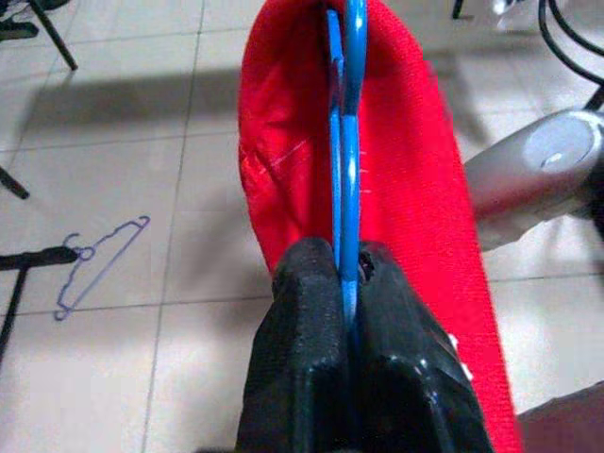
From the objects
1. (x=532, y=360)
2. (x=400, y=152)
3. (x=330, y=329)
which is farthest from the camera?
(x=532, y=360)

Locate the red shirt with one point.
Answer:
(406,170)

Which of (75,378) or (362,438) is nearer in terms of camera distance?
(362,438)

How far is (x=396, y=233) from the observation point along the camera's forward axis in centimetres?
11.8

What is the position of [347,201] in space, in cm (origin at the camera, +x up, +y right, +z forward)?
(0.5, 0.8, 7.9)

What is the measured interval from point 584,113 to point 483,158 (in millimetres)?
81

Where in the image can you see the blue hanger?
(346,152)

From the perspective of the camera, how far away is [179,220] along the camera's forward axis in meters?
1.005

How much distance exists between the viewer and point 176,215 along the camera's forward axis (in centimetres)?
101.4

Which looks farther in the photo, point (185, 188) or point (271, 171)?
point (185, 188)

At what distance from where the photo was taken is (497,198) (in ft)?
1.116

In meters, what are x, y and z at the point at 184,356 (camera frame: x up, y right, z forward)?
(-0.290, -0.270, 0.850)

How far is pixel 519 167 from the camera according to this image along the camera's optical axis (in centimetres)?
31.8

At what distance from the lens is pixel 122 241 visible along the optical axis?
3.263 feet

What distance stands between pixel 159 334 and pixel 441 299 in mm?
886

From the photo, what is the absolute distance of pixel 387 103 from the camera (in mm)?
129

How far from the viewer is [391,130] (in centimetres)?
12.8

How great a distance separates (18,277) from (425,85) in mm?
1147
